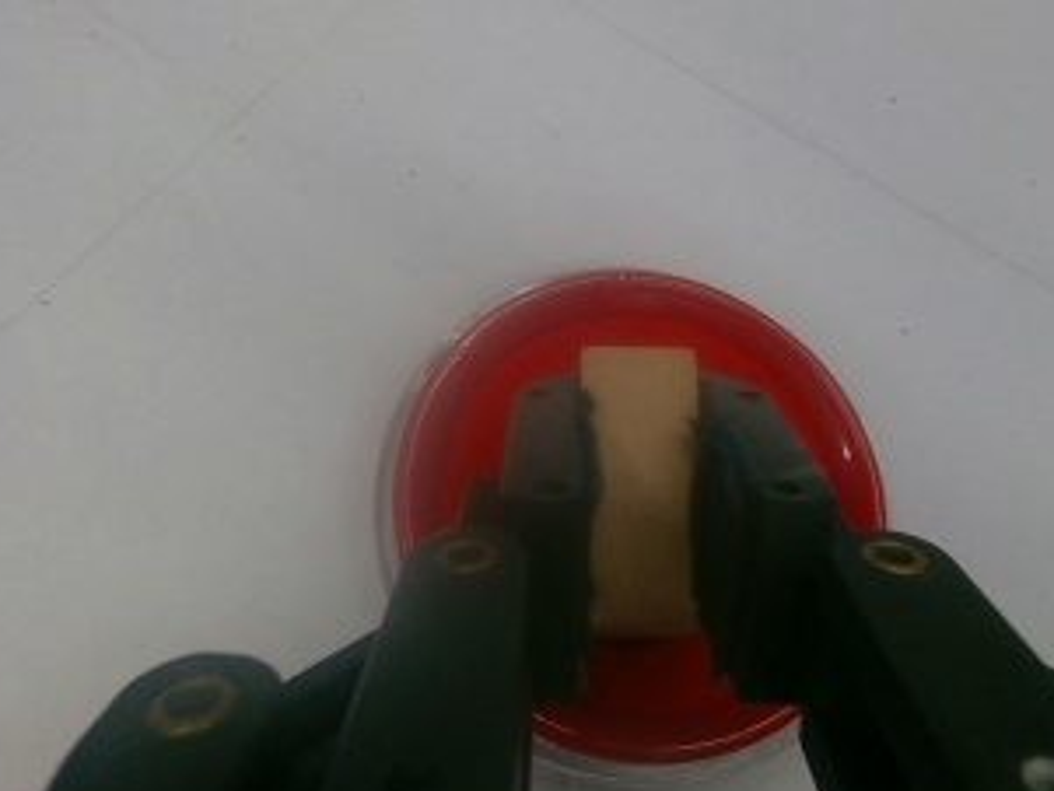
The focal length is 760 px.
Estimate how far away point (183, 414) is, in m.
0.124
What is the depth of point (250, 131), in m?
0.144
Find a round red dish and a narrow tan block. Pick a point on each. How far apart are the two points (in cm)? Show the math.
Round red dish: at (653, 715), depth ≈ 10.3 cm
Narrow tan block: at (639, 379), depth ≈ 9.6 cm
Gap across the image ≈ 4.5 cm
Depth gap = 10.3 - 9.6 = 0.7 cm
Straight-line distance = sqrt(gap across the image^2 + depth gap^2) = sqrt(4.5^2 + 0.7^2) = 4.6 cm
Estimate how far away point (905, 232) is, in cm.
16.0
